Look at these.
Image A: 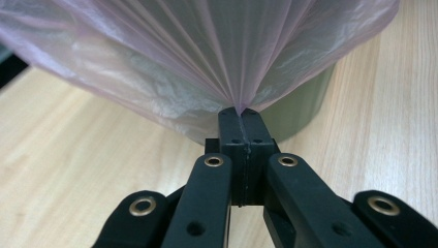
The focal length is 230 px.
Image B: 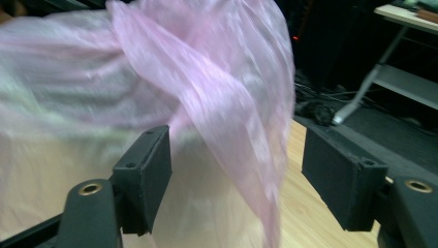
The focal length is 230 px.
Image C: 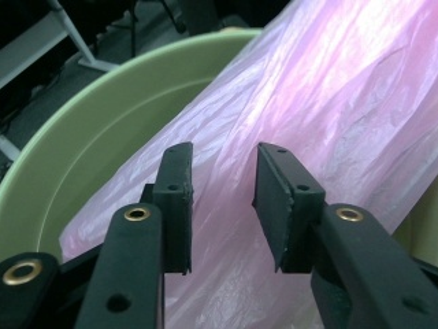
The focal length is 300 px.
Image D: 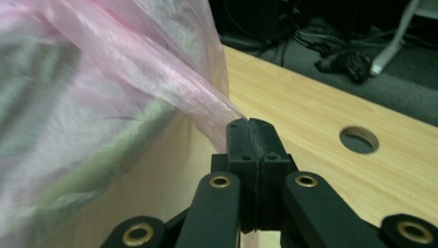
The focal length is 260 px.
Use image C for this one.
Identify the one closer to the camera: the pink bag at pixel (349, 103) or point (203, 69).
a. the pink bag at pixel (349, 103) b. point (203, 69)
a
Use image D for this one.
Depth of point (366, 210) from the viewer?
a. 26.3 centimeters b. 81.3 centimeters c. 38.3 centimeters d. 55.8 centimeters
a
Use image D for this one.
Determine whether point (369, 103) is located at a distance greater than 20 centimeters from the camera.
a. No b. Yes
b
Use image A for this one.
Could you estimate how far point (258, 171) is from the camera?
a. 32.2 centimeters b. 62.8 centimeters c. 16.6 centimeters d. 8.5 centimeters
d
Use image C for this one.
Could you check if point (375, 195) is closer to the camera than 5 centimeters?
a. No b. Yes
a
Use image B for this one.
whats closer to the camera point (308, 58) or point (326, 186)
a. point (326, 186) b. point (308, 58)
a
